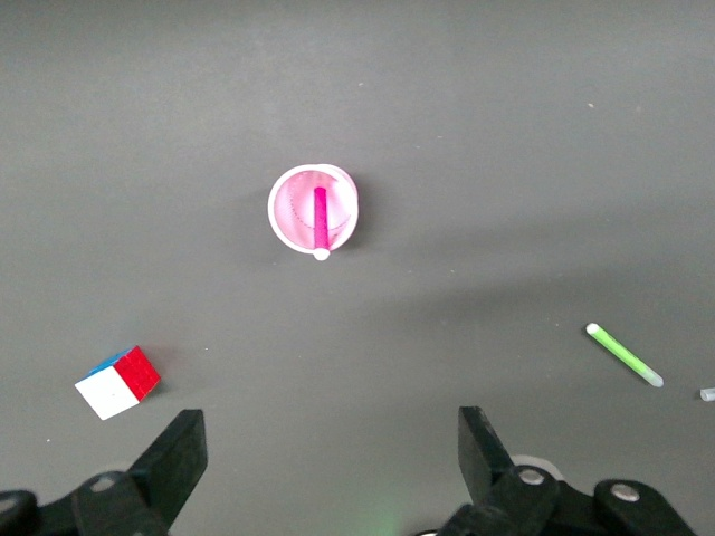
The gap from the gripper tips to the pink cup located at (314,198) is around 0.35 meters.
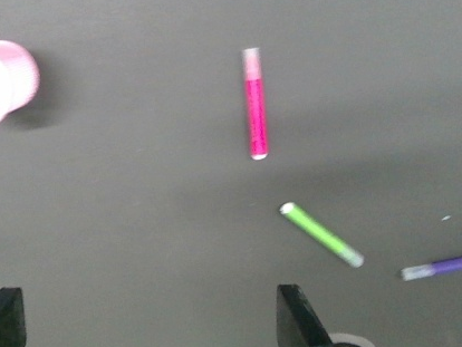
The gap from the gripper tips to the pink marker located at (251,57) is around 0.39 meters.
